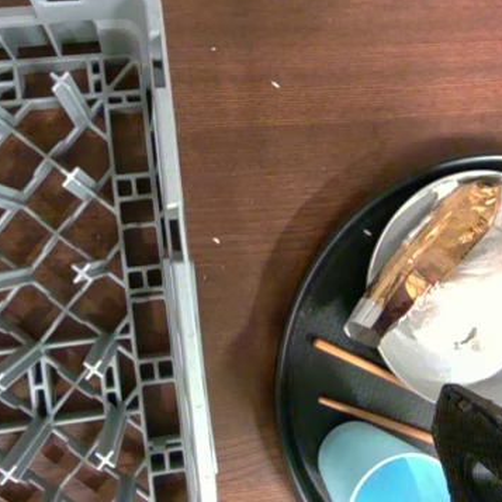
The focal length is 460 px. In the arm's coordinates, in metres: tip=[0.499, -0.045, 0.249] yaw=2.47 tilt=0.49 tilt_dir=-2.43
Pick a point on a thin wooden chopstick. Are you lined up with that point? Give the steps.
Thin wooden chopstick: pixel (338, 405)
Spot straight below the gripper: (185, 319)
Error right in the image ≈ 0.123 m
Error up in the image ≈ -0.080 m
Image right, in the arm's axes = (cos(yaw), sin(yaw)) = (cos(2.47), sin(2.47)) = (-0.783, 0.622)
Image up, in the arm's axes = (-sin(yaw), cos(yaw)) = (-0.622, -0.783)
Move = error right · image right + error up · image up = 0.123 · (-0.783, 0.622) + (-0.080) · (-0.622, -0.783) = (-0.047, 0.139) m
Goal = tip + move = (0.499, -0.045) + (-0.047, 0.139) = (0.452, 0.094) m
Distance to move = √((-0.047)² + 0.139²) = 0.147 m
Lined up (within 0.02 m)? 0.147 ≥ 0.02, so no
